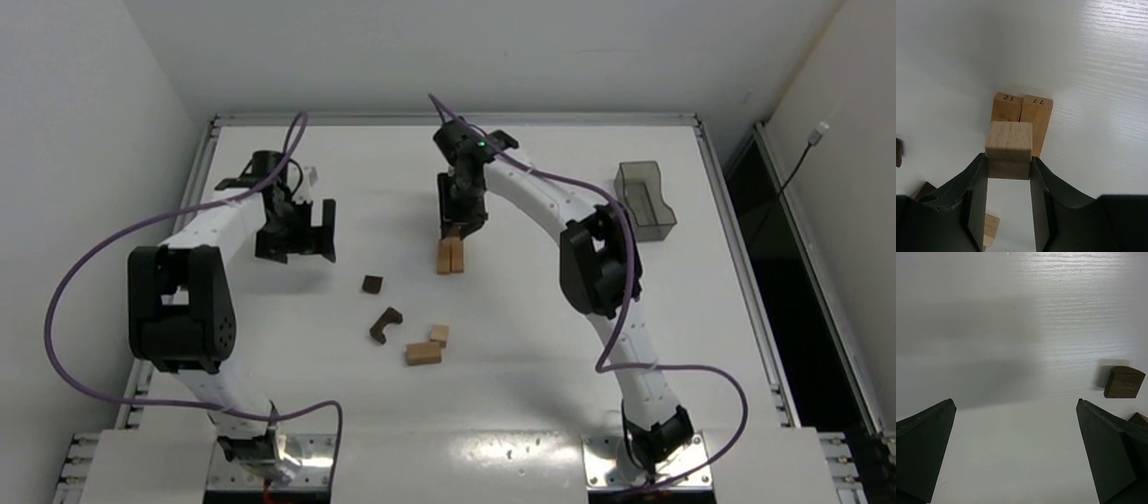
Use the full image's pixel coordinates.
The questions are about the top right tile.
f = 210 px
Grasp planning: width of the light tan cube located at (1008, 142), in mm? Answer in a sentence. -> The light tan cube located at (1008, 142) measures 29 mm across.
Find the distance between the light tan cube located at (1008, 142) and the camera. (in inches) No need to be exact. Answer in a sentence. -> In this image, the depth of the light tan cube located at (1008, 142) is roughly 5 in.
